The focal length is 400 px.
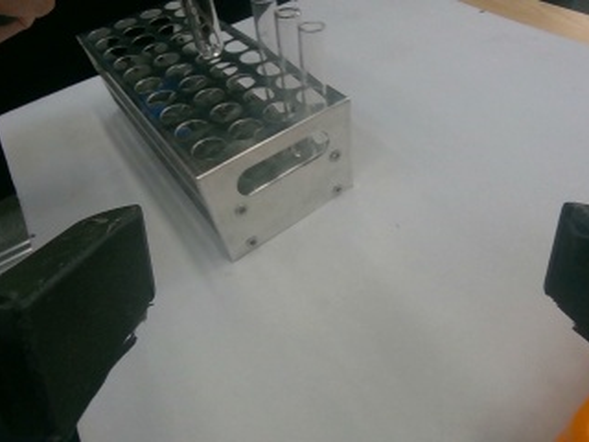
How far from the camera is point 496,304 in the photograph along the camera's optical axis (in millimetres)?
213

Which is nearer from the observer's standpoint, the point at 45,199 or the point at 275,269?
the point at 275,269

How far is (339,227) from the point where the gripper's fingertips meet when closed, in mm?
155

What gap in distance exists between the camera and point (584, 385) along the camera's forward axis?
18.0 centimetres

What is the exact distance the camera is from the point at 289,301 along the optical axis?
236mm

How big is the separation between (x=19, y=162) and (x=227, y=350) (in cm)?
28.6

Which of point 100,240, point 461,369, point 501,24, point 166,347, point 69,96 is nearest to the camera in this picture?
point 100,240

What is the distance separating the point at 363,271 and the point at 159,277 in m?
0.131

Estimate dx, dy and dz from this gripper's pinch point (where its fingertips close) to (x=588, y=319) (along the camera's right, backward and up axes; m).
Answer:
(0.040, 0.040, -0.012)

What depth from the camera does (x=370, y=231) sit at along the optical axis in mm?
260

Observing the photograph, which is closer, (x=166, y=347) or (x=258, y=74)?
(x=166, y=347)

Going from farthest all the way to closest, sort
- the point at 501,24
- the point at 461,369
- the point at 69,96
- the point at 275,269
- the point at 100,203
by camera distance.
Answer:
the point at 69,96, the point at 501,24, the point at 100,203, the point at 275,269, the point at 461,369

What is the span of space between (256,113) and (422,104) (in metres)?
0.172

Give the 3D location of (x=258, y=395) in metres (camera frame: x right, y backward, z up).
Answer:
(-0.018, -0.205, -0.089)

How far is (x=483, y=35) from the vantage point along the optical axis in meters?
0.397

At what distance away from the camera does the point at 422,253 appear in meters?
0.242

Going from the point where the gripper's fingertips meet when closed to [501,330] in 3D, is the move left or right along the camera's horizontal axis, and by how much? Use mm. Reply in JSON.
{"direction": "right", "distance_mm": 93}

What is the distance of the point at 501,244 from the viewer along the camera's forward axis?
237 millimetres

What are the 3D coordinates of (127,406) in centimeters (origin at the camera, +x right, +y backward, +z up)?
(-8.6, -21.3, -9.6)

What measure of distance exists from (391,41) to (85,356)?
43.0 centimetres

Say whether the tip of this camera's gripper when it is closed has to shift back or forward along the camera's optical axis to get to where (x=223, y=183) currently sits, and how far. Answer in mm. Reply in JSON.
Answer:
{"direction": "forward", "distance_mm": 107}

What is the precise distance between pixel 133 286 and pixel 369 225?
0.651 feet

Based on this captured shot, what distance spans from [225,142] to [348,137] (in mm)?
79

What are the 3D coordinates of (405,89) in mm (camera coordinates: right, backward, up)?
(101, -356, 119)

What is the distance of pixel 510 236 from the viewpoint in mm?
239

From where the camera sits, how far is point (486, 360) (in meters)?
0.195
